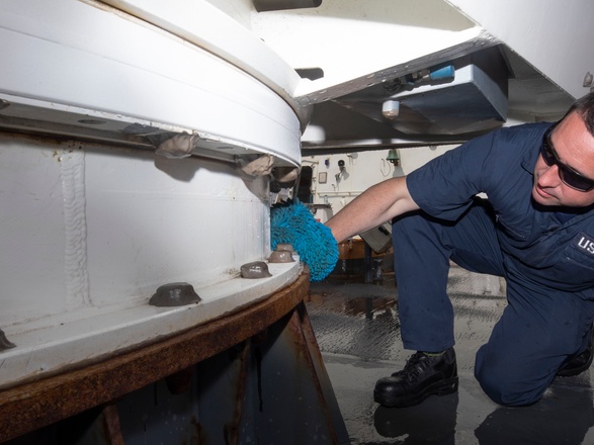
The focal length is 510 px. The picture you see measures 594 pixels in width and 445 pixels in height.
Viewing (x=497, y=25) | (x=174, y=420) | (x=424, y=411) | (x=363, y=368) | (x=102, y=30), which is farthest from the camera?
(x=363, y=368)

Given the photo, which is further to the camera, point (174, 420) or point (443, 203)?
point (443, 203)

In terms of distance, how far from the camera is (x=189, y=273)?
76 centimetres

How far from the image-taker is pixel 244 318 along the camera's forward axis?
0.69 m

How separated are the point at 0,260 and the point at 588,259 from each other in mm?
1433

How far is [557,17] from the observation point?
137 cm

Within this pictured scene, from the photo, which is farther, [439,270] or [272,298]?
[439,270]

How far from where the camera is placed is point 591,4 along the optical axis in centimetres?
154

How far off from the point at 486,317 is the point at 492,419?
1.36 m

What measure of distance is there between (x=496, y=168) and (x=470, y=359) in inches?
36.2

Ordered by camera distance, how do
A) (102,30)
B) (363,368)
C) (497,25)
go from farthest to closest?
1. (363,368)
2. (497,25)
3. (102,30)

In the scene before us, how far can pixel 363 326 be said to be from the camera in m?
2.64

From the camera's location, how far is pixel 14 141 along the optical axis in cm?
54

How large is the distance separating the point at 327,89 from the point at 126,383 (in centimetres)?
80

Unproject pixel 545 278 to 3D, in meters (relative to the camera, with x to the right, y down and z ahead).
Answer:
(0.78, 0.18, 1.60)

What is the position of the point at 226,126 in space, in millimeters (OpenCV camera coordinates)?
(-105, -139, 757)

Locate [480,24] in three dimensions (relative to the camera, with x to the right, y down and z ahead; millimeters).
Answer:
(351, -377, 1015)

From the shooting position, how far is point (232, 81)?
78 centimetres

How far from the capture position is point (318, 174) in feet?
26.3

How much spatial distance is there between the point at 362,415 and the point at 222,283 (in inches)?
38.7

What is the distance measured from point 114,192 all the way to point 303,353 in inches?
17.6

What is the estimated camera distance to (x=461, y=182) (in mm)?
1534

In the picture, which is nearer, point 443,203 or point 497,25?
point 497,25
